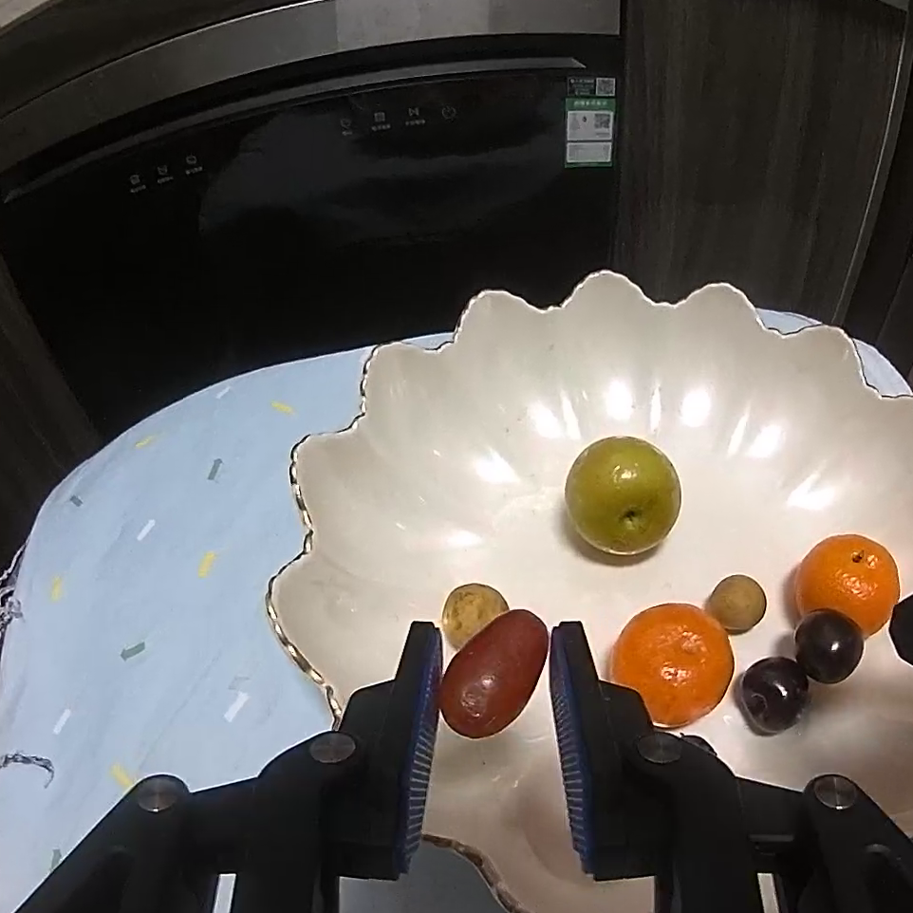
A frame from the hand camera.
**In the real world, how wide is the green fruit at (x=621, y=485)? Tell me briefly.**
Approximately 0.047 m.

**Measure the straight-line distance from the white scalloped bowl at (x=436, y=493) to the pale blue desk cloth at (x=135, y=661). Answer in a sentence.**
It comes to 0.163 m.

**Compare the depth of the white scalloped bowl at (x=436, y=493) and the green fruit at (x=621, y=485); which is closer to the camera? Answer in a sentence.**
The green fruit is the nearer one.

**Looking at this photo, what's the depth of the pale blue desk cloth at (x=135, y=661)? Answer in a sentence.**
It's roughly 0.224 m from the lens.

